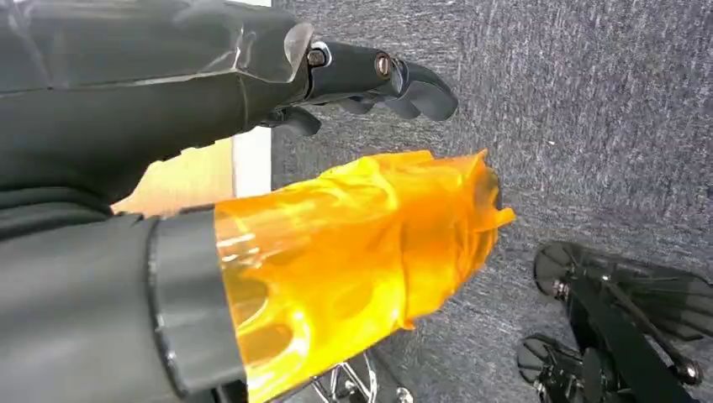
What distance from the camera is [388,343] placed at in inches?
31.65

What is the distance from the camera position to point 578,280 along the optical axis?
0.476m

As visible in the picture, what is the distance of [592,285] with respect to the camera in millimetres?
460

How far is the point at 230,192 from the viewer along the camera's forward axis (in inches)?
37.54
